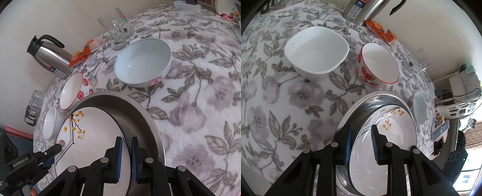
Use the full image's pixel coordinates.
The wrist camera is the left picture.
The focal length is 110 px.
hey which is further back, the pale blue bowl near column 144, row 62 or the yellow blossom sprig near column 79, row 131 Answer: pale blue bowl
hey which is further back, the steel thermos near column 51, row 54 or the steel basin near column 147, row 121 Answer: steel thermos
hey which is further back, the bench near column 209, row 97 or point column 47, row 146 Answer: point column 47, row 146
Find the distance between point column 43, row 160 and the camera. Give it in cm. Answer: 13
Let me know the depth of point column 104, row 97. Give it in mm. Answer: 185
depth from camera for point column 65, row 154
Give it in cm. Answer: 17
